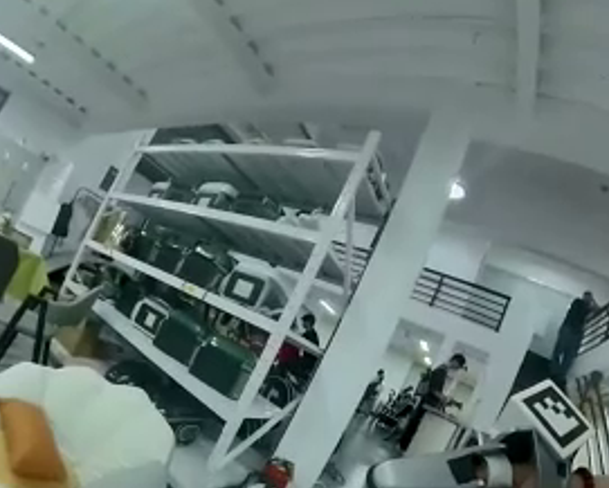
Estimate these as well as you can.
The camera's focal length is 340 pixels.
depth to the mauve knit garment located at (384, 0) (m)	not visible
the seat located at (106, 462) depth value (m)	0.83
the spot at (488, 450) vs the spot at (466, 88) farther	spot at (466, 88)
